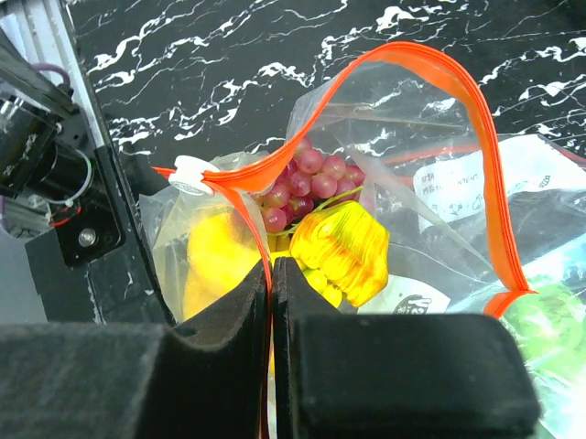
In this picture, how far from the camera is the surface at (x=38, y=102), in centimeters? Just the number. 31.4
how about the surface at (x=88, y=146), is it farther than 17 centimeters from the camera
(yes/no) yes
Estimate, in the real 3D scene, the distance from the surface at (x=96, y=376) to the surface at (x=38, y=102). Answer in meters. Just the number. 0.371
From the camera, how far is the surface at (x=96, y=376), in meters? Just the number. 0.030
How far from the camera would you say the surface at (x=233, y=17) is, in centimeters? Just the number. 44.2
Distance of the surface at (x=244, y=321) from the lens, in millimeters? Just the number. 78
